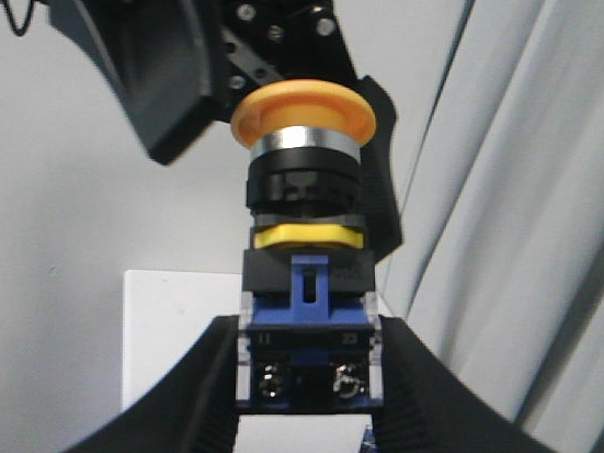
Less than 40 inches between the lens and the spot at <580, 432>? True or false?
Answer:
True.
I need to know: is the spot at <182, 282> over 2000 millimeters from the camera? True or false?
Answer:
False.
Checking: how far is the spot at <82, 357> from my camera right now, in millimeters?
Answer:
1028 millimeters.
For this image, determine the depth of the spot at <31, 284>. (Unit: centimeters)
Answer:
Looks like 93 centimeters.
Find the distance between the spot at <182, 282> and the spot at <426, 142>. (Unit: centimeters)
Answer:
50 centimeters
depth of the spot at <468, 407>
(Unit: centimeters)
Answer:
Estimated at 8 centimeters.
